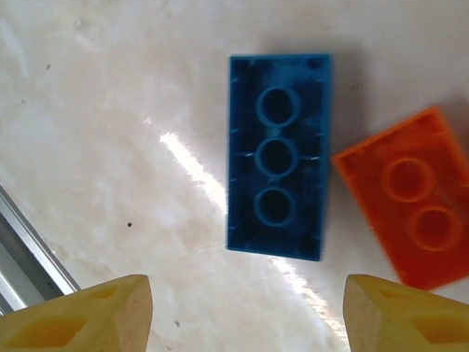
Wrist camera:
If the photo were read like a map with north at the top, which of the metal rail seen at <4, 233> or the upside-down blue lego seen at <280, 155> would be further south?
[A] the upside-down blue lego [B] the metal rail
[B]
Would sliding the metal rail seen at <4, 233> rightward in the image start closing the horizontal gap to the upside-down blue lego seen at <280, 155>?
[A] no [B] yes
[B]
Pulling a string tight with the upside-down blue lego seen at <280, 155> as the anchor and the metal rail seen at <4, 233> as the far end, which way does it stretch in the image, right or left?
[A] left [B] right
[A]
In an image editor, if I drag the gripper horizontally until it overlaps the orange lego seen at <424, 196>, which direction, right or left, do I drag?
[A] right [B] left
[A]
